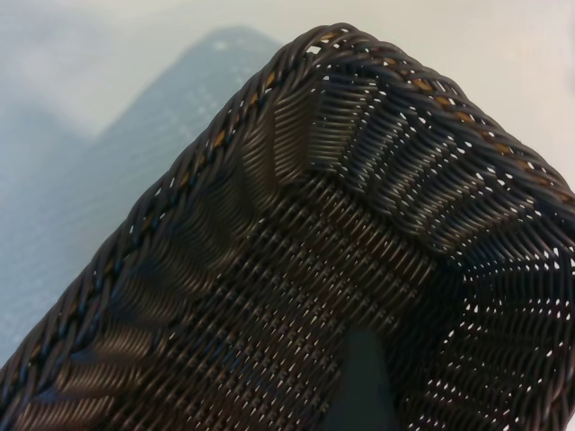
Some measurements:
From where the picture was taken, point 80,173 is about 23 cm away.
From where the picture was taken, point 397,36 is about 26 cm away.
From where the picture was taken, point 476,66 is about 26 cm away.
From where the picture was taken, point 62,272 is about 23 cm away.
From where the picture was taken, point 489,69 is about 27 cm away.
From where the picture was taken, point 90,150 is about 24 cm away.
